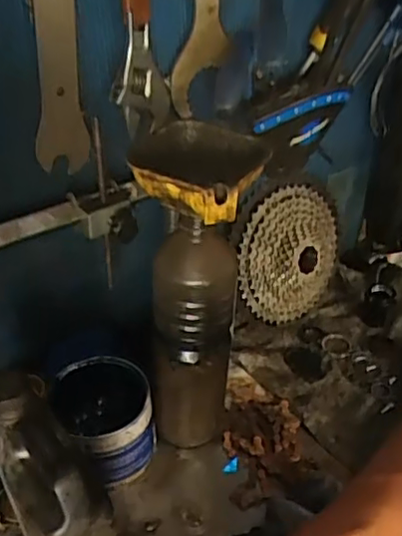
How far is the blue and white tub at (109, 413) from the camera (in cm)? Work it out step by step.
Opposite edges: (109, 356), (110, 486)
Physical size ≈ 13.4 cm
Apparent size = √((110 − 109)² + (486 − 356)²) = 130 px
Focal length ≈ 610 px
Depth = focal length × physical size / apparent size = 610 × 13.4 / 130 = 62.9 cm
